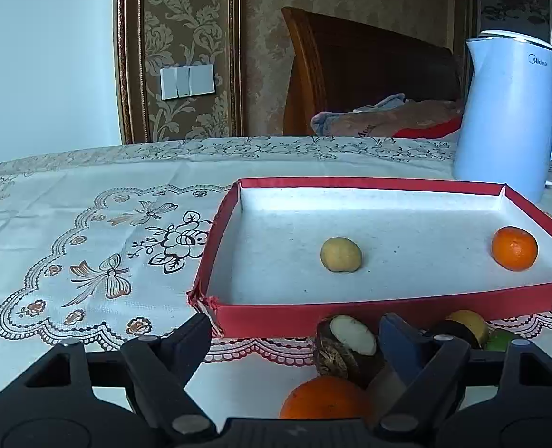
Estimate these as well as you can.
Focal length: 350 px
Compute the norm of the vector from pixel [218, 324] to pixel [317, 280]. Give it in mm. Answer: ~95 mm
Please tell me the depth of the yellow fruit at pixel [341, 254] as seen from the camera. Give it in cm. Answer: ~26.1 cm
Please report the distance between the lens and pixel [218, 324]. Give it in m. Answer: ~0.196 m
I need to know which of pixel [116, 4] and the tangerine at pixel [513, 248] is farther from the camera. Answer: pixel [116, 4]
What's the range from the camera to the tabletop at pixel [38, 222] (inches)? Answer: ~14.1 in
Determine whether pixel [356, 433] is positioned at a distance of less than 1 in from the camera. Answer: no
